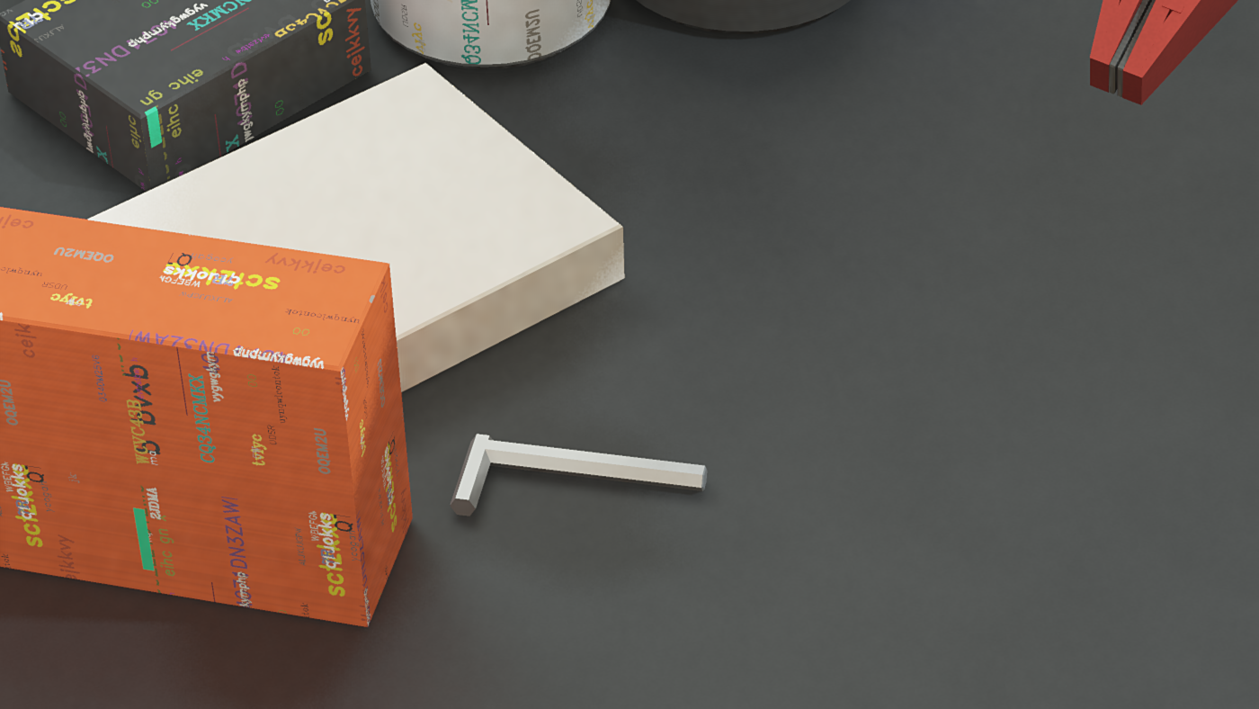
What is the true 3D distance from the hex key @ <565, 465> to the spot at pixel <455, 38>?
about 17.8cm
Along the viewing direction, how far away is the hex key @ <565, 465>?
about 89.0cm
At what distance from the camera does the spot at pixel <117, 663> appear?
about 84.7cm
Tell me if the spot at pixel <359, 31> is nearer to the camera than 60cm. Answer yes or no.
no
